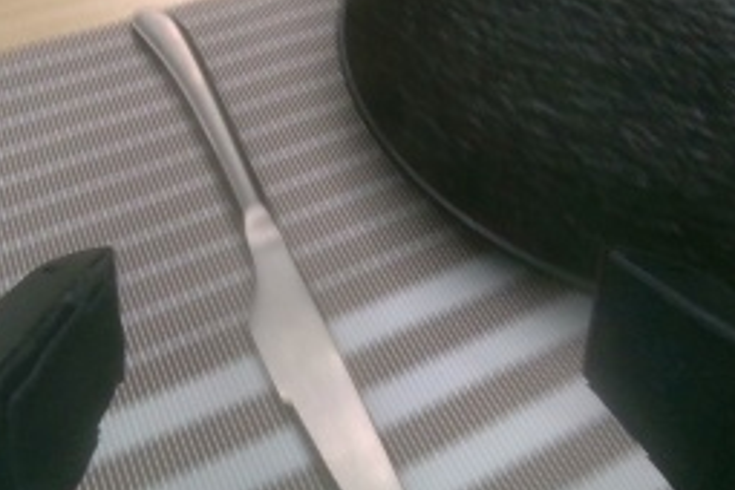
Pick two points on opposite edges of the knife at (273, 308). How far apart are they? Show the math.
Actual span ≈ 1.8 cm
Opposite edges: (251, 319), (306, 293)
Span in the image = √((306 - 251)² + (319 - 293)²) = 61 px
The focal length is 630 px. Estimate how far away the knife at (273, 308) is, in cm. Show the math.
Distance = focal length · actual span / span in the image = 630 · 1.8 / 61 = 18.6 cm
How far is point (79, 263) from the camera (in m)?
0.092
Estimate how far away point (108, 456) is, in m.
0.160
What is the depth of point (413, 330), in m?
0.182
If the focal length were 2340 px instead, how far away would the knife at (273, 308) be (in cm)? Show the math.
Distance = focal length · actual span / span in the image = 2340 · 1.8 / 61 = 69.0 cm
